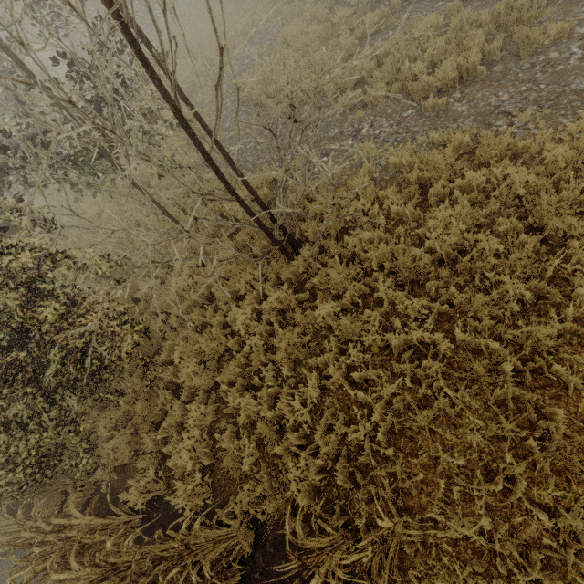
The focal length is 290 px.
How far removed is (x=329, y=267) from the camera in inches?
224

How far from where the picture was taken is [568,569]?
9.43 feet

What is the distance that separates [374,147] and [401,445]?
6414mm

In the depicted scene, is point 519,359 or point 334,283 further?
point 334,283

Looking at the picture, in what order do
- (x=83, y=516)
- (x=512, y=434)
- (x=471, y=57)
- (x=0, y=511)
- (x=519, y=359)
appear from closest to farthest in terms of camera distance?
(x=512, y=434), (x=519, y=359), (x=83, y=516), (x=0, y=511), (x=471, y=57)

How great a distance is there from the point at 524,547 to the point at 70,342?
259 inches

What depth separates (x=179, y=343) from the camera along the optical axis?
21.4 feet

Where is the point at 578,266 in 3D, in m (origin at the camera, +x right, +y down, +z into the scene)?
(3.62, -0.32, 3.68)

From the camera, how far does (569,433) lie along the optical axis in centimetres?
324

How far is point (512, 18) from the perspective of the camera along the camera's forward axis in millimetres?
6602

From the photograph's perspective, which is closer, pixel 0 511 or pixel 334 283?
pixel 334 283

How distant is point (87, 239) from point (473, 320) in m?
12.0

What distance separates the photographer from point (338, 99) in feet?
26.9

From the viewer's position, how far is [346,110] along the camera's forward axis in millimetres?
8281

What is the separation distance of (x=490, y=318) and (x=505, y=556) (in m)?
2.57

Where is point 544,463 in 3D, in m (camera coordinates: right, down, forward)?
(2.71, 1.84, 3.14)

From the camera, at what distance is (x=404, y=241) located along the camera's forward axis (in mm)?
5441

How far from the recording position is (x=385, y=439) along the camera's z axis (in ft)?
13.0

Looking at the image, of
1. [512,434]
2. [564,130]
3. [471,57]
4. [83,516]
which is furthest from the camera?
[471,57]

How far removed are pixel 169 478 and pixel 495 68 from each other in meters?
10.8

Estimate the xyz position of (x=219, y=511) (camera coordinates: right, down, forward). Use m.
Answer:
(-1.08, 3.27, 4.36)

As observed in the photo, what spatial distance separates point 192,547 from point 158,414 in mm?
2774
